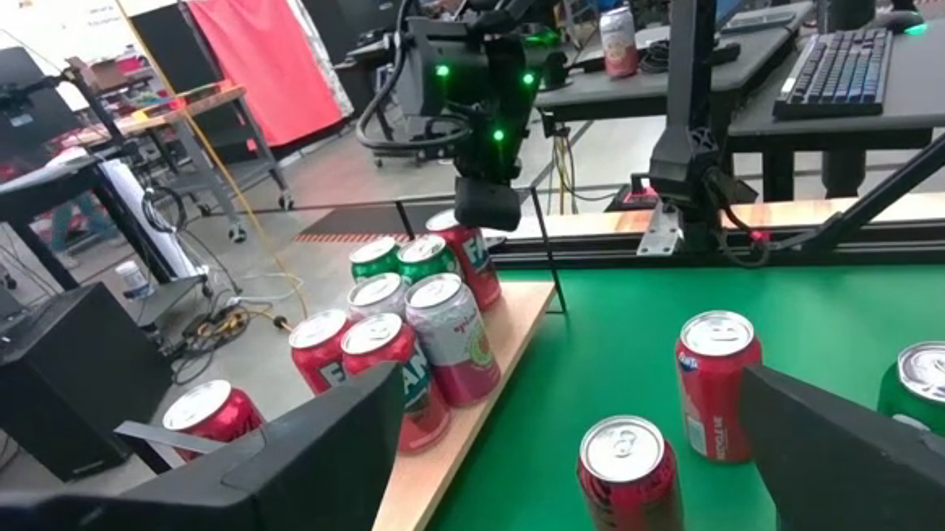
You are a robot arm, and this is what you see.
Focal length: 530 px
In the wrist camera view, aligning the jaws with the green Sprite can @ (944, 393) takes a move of 9 in right and 4 in down.
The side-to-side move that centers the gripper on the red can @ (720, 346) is 5 in right.
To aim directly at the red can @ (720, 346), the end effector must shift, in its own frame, down.
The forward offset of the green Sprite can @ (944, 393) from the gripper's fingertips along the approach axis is 7 in.
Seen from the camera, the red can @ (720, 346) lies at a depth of 16 in.
